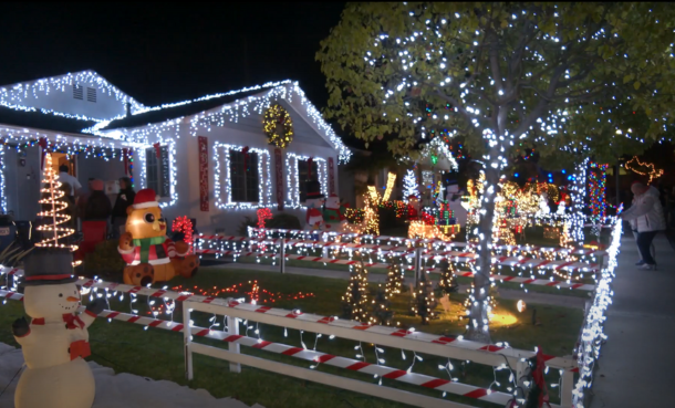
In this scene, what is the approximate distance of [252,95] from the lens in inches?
671

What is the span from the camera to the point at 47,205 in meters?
11.7

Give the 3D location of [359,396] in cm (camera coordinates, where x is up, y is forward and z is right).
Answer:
(-188, 529, 21)

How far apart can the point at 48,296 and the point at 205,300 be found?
1.63 m

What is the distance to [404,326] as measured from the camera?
7.22 meters

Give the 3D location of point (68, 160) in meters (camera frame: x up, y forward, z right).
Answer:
(1.31, 16.42, -8.16)

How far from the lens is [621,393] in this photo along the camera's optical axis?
534cm

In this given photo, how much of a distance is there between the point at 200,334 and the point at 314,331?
147 cm

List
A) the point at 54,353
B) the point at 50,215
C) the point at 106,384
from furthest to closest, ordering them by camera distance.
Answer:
the point at 50,215 → the point at 106,384 → the point at 54,353

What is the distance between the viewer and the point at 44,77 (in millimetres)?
16688

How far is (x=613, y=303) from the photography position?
9.17 meters

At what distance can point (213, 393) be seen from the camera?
528 cm

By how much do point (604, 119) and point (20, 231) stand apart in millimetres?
12035

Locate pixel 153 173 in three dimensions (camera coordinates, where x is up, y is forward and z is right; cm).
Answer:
(93, 1620, -550)

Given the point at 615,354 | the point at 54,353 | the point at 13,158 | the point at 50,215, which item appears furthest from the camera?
the point at 13,158

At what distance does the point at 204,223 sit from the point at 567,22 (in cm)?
1260

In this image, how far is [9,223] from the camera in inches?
464

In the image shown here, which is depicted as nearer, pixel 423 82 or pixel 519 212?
pixel 423 82

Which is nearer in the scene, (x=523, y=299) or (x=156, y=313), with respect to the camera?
(x=156, y=313)

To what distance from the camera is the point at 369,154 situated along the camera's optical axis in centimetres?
2552

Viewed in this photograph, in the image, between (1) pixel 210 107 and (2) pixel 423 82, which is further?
(1) pixel 210 107

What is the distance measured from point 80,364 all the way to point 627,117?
7577mm

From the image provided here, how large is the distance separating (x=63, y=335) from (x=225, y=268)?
318 inches
